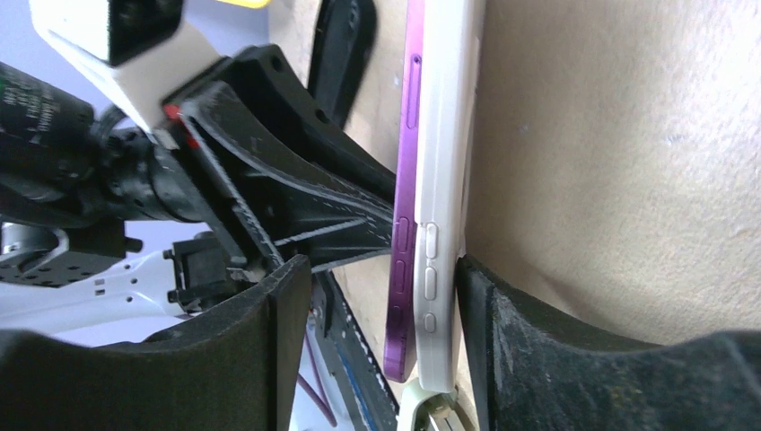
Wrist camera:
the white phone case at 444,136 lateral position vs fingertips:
1.8 cm right
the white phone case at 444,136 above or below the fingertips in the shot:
above
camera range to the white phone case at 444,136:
11.5 cm
